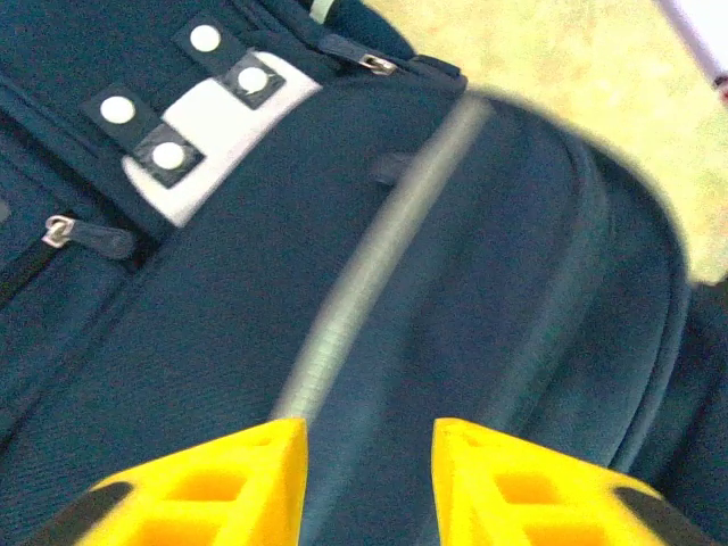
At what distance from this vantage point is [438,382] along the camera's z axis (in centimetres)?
14.8

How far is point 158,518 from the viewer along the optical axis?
5.7cm

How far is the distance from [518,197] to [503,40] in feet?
1.118

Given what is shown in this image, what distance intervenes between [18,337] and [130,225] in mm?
71

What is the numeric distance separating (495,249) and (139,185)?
18.3 centimetres

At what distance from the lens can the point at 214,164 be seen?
0.787 ft

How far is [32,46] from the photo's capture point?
228mm

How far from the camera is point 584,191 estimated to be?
15.5cm

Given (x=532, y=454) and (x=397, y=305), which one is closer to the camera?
(x=532, y=454)

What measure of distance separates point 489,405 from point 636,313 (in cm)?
6.7

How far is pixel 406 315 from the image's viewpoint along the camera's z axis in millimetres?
153

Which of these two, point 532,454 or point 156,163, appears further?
point 156,163

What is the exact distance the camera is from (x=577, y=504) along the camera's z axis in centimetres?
6.0

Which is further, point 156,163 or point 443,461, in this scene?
point 156,163

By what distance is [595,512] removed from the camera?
2.26 inches

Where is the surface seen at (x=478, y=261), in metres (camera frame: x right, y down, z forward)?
(0.040, -0.004, 0.157)

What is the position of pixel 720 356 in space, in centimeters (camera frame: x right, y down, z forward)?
(13.3, 3.1, 16.5)

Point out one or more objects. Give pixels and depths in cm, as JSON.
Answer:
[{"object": "backpack", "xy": [478, 262], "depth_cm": 15.7}]
